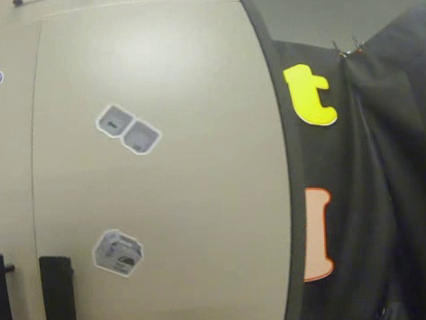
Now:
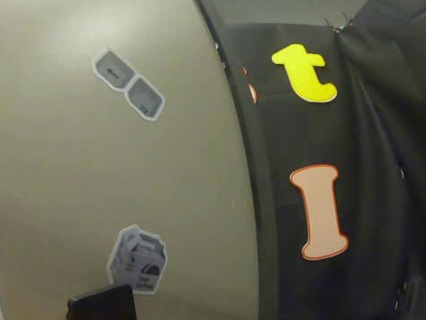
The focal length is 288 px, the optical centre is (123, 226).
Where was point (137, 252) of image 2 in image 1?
[116, 246]
